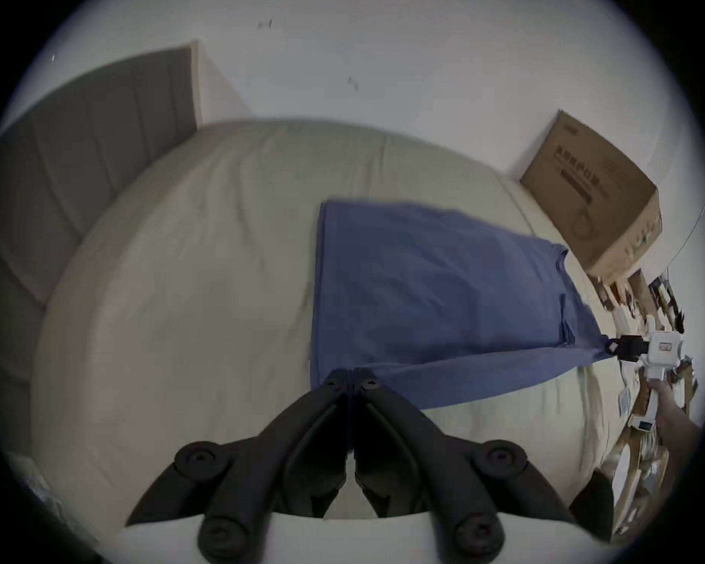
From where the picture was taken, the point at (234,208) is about 29 centimetres away.
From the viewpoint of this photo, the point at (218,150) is 42 centimetres away.
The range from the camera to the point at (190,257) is 23 centimetres.
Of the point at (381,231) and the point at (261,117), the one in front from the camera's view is the point at (381,231).
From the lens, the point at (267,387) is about 17 centimetres away.
